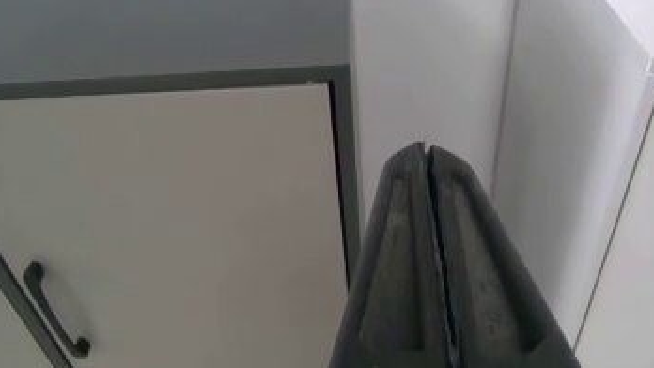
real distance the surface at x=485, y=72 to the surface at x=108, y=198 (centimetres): 43.4
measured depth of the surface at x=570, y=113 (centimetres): 48.6
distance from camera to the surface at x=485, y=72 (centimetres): 68.3
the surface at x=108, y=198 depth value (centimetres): 43.3
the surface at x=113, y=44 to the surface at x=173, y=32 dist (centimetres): 3.8
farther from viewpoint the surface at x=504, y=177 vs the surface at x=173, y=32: surface at x=504, y=177
